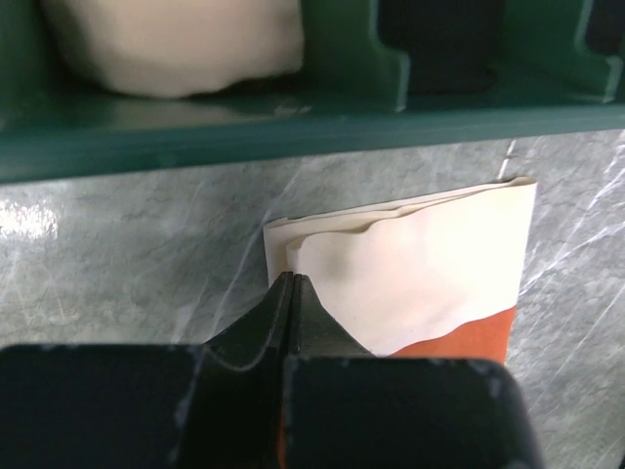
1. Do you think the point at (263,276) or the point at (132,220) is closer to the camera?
the point at (132,220)
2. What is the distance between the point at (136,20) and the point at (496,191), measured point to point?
18.0 centimetres
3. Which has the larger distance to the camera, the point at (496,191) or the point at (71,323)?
the point at (496,191)
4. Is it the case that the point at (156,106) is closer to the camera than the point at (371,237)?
yes
